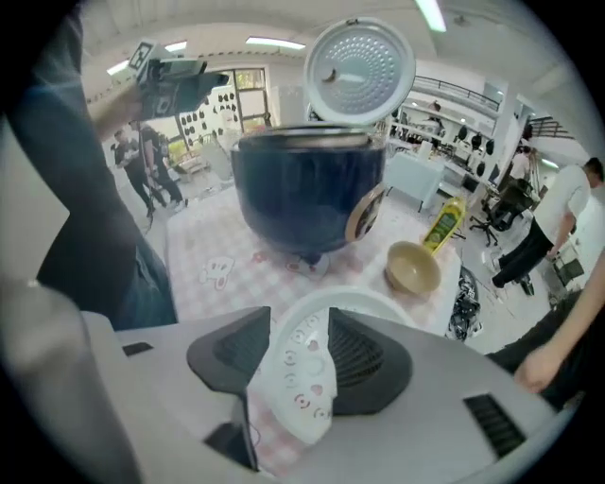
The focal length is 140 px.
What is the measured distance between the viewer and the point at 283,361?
179 mm

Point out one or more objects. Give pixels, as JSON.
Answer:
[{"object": "tray", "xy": [307, 396]}]

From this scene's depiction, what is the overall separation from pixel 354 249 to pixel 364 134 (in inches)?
9.23

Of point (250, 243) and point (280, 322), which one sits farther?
point (250, 243)

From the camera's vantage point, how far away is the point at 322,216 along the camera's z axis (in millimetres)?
186

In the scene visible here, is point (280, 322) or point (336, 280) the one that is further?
point (336, 280)

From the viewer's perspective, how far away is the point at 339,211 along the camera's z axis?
0.184 m

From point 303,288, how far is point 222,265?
19.4 cm

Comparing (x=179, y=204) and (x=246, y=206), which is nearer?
(x=246, y=206)

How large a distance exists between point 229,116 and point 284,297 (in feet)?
15.664

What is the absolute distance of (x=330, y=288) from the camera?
0.256 meters

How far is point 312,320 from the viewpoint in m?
0.222

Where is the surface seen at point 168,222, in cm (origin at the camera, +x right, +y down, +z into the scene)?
(-51.1, -6.6, 43.2)

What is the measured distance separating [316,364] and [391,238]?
331mm

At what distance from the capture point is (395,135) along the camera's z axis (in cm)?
247.0

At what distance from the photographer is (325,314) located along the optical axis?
8.96 inches

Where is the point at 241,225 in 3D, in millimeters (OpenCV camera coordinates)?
(-172, -41, 393)

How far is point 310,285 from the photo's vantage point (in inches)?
10.47
